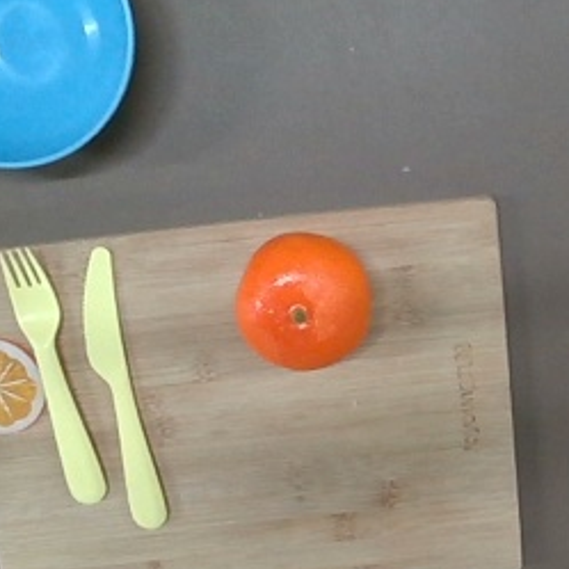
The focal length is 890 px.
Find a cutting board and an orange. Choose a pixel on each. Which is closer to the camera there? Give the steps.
Cutting board: pixel (355, 474), depth ≈ 54.5 cm
Orange: pixel (305, 300), depth ≈ 45.9 cm
Depths: 45.9 < 54.5
Answer: orange
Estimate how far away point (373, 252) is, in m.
0.511
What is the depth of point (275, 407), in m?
0.533
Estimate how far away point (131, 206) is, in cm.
51.4
